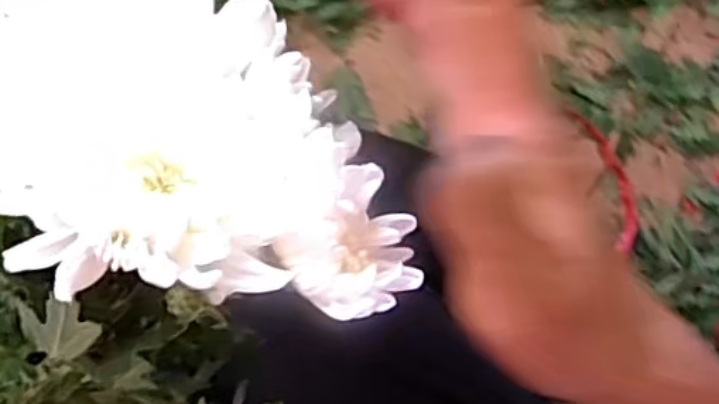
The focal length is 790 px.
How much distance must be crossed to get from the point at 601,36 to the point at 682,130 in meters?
0.12

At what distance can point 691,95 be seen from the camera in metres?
0.76

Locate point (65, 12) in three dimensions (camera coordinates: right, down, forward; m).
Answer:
(-0.081, -0.053, 0.235)

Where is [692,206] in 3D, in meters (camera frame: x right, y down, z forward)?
(0.331, 0.005, 0.758)

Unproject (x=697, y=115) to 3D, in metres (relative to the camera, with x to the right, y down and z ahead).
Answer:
(0.334, -0.086, 0.758)

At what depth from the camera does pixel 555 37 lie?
29.66 inches

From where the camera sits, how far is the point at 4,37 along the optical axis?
8.57 inches

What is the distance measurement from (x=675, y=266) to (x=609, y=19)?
0.25m

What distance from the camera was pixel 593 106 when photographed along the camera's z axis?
0.75 metres

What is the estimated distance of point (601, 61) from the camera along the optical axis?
74.8 cm

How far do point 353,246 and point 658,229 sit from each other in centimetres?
61.3

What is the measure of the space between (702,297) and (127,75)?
665 mm

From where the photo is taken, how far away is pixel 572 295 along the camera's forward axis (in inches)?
7.69

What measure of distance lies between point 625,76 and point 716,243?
0.19m

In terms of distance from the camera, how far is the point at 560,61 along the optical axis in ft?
2.47

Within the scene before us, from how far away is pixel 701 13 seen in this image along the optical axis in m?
0.76

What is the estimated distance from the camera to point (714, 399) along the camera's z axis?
25.2 cm
